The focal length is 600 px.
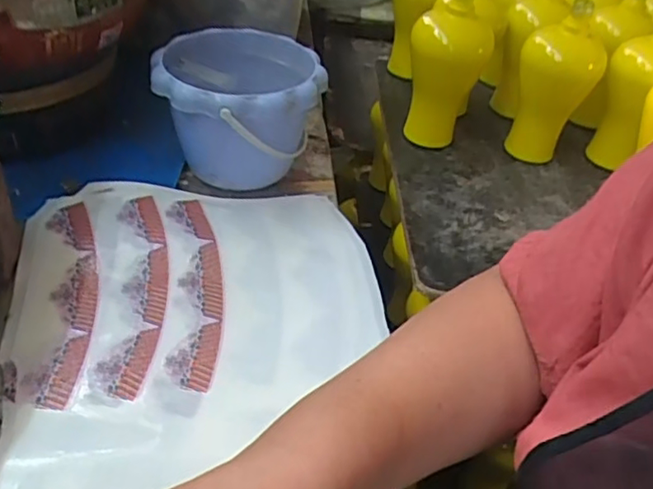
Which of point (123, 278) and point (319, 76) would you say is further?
point (319, 76)

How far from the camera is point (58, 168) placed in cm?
57.9

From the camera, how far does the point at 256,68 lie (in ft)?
2.013

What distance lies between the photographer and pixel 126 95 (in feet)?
2.074

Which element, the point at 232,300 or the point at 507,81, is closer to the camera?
the point at 232,300

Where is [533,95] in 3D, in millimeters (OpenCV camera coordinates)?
(282, -203, 827)

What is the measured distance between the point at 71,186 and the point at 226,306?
0.659 feet

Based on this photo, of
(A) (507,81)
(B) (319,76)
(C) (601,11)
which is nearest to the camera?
(B) (319,76)

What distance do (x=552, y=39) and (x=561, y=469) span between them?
2.254 feet

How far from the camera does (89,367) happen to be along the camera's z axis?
1.353ft

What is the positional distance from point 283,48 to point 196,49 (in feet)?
0.276

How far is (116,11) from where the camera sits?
0.505 metres

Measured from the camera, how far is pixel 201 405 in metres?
0.396

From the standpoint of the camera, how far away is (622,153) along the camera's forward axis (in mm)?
902

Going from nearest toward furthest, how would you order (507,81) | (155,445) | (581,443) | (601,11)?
(581,443) → (155,445) → (601,11) → (507,81)

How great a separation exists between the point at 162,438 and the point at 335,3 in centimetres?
228.4

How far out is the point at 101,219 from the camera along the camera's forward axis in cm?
51.7

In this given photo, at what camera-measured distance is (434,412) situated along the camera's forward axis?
29.0cm

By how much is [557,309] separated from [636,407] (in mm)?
86

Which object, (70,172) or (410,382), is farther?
(70,172)

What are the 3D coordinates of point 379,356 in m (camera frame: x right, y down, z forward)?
(0.027, 0.057, 0.310)

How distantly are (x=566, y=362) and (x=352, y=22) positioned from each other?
7.730ft

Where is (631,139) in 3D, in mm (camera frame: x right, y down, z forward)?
(445, -154, 884)
